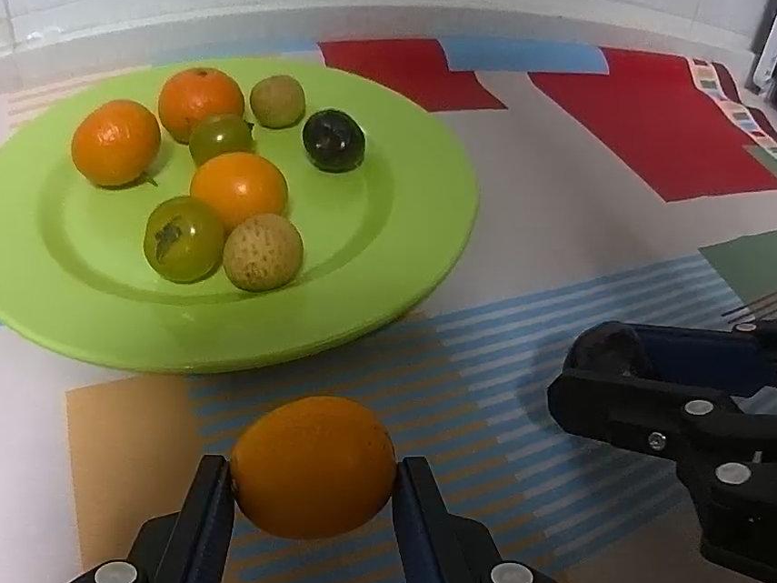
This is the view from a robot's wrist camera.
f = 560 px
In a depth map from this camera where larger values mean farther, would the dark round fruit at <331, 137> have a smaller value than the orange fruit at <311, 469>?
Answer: no
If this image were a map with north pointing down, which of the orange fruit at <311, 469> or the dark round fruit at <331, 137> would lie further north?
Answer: the orange fruit
